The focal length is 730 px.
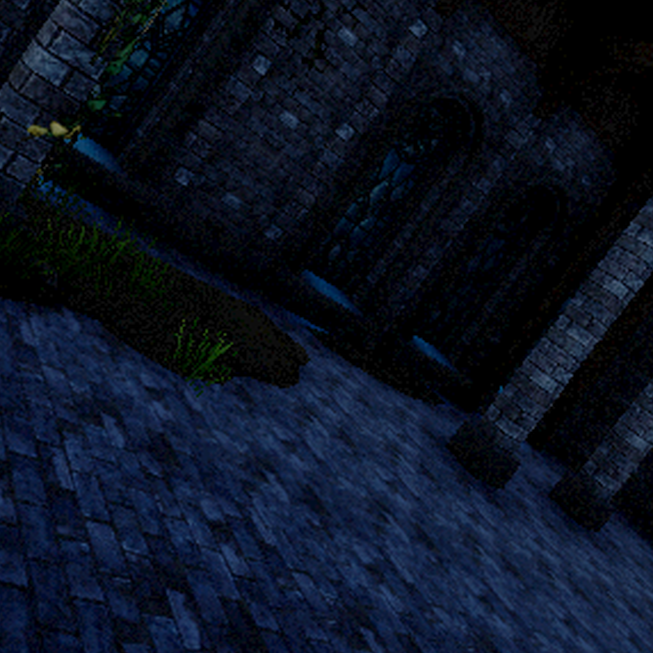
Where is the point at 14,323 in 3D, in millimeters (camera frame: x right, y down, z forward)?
(-2236, -52, 5199)

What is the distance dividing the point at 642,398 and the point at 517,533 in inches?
178

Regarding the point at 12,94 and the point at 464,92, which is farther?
the point at 464,92

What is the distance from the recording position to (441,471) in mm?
9646

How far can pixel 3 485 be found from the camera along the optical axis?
11.9ft

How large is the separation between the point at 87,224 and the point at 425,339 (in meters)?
8.29

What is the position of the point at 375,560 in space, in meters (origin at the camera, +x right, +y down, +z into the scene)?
(0.36, 1.73, 5.83)

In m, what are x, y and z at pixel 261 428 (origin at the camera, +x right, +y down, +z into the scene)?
(-0.59, 0.86, 6.68)

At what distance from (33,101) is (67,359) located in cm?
199

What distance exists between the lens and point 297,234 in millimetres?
11771

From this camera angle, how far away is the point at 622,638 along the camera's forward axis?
8.43 m

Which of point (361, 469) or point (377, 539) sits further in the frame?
point (361, 469)

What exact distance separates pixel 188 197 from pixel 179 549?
7.20 metres

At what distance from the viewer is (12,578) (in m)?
3.17

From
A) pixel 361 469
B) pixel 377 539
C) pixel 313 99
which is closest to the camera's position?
pixel 377 539

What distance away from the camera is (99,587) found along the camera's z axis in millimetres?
3485

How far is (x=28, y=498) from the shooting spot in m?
3.67

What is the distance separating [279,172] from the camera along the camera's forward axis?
1105cm

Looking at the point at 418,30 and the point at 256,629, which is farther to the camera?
the point at 418,30

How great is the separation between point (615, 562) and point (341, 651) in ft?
28.5

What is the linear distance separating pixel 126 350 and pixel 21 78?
7.62ft

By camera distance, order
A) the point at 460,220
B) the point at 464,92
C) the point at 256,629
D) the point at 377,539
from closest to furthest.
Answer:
the point at 256,629, the point at 377,539, the point at 464,92, the point at 460,220

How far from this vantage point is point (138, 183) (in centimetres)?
977
